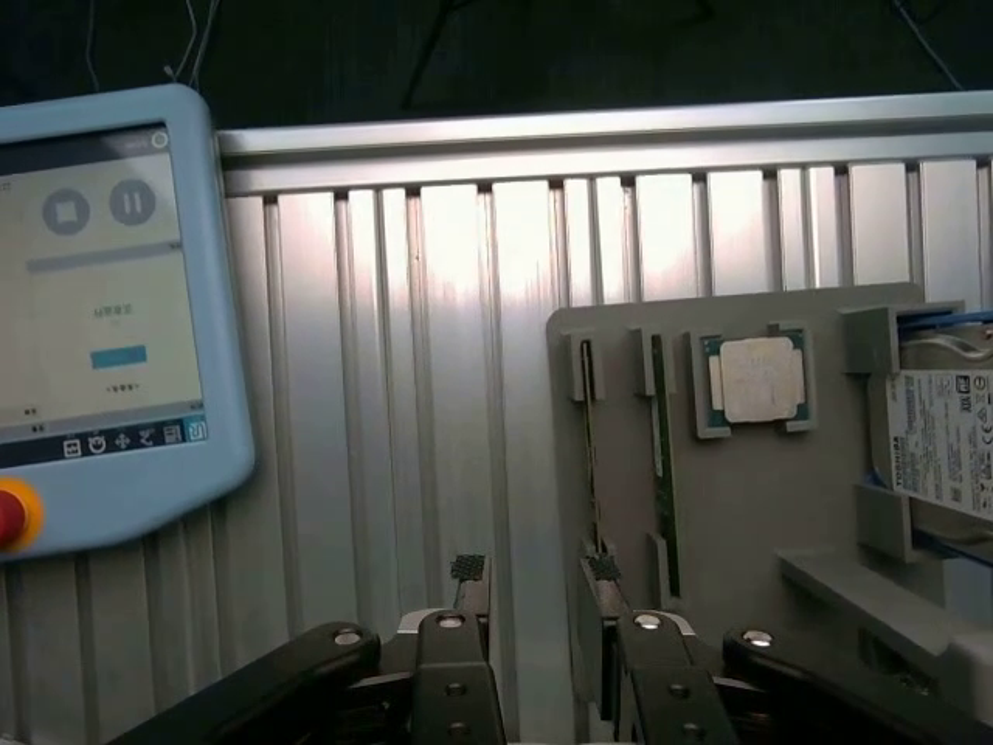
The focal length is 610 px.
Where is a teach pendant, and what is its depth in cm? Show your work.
Location: (95, 309)
Opposite edges: (77, 99), (132, 537)
Apparent span = sqrt((132 - 77)^2 + (537 - 99)^2) = 441 px
Real span ≈ 22.6 cm
Distance from the camera = focal length * real span / apparent span = 610 * 22.6 / 441 = 31.3 cm
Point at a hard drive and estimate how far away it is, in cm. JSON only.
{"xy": [945, 441], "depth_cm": 27.0}
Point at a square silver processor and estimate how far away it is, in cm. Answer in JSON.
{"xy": [756, 381], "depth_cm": 31.9}
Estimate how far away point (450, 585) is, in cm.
34.0
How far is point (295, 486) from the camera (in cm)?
34.1
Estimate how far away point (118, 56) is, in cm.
117.9
